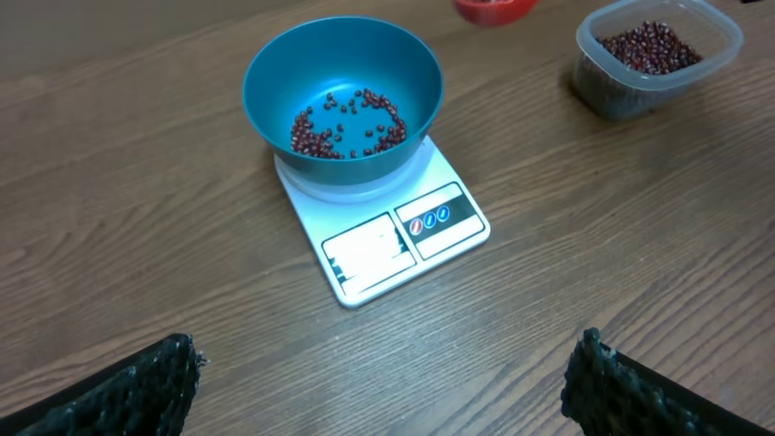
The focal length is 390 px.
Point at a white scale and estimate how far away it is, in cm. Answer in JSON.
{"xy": [389, 225], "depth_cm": 35.6}
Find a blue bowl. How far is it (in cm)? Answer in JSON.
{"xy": [340, 55], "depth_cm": 38.9}
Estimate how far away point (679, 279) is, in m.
0.354
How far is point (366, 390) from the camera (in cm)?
31.0
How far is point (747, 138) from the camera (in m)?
0.431
